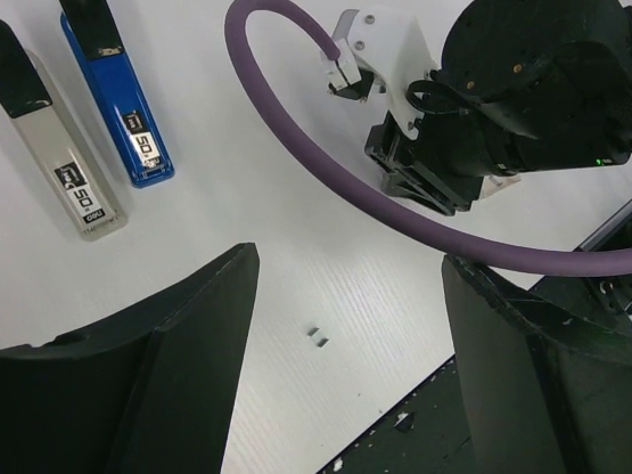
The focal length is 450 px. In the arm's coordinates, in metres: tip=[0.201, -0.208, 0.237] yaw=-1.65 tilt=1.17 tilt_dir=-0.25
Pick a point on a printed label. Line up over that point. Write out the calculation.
Printed label: pixel (70, 174)
Where the gripper would land: (247, 295)
Offset right in the picture ~ -0.125 m
Offset up in the picture ~ 0.070 m
Picture right, in the arm's axes = (cos(yaw), sin(yaw)) = (cos(-1.65), sin(-1.65)) = (-0.079, -0.997)
Picture up, in the arm's axes = (-sin(yaw), cos(yaw)) = (0.997, -0.079)
Move = offset right * picture right + offset up * picture up = -0.125 * (-0.079, -0.997) + 0.070 * (0.997, -0.079) = (0.080, 0.119) m
Target = tip + move = (0.201, -0.208) + (0.080, 0.119) = (0.281, -0.089) m
Distance to move = sqrt(0.080**2 + 0.119**2) = 0.143 m
Lined up already (within 0.02 m)? 0.143 >= 0.02, so no
